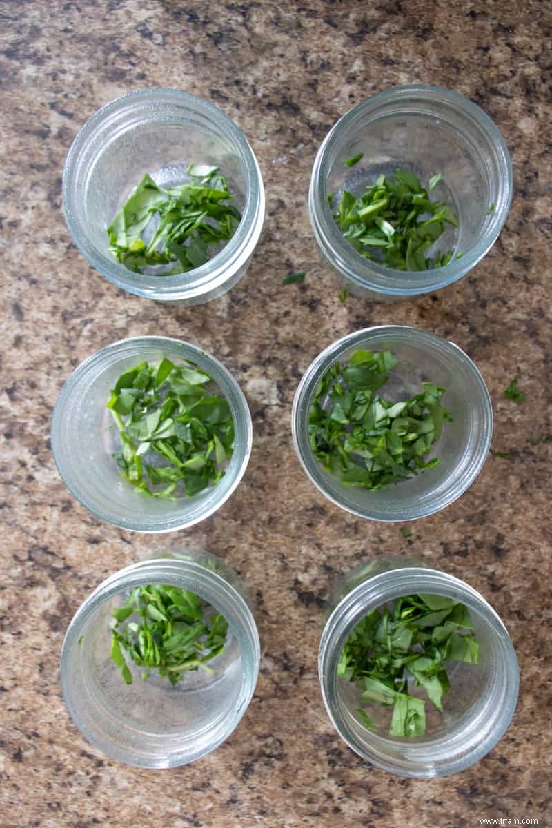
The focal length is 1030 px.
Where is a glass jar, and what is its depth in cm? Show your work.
Pixel: (424, 154)
Edge pixels: (339, 280), (474, 104)
Span in the image = sqrt((474 - 339)^2 + (280 - 104)^2) = 222 px
Actual span ≈ 8.8 cm
Depth = focal length * actual span / span in the image = 1030 * 8.8 / 222 = 40.8 cm
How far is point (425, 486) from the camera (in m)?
0.409
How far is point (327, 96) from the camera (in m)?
0.424
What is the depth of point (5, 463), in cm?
43.0
